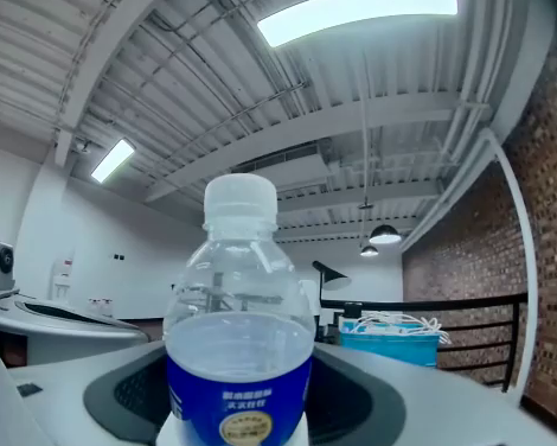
The distance between the lens and the spot at column 394, row 182 is 3.04 m.
The estimated depth of the spot at column 159, row 174 from the camera is 2.75 m.
A string stretched from the spot at column 185, row 145 to the spot at column 191, row 192 would measure 1.38 m.
